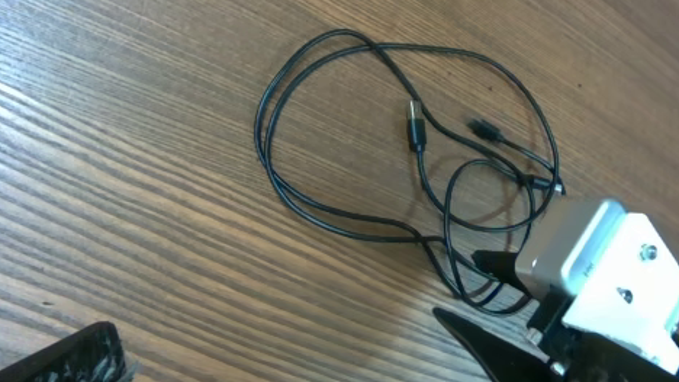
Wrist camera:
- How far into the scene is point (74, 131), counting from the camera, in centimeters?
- 24.4 cm
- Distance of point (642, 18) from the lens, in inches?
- 16.2 in
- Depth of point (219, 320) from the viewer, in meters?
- 0.264 m
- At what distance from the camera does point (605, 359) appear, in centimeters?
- 8.3 cm
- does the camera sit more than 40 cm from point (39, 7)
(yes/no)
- no
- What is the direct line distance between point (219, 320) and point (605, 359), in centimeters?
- 21.8 cm
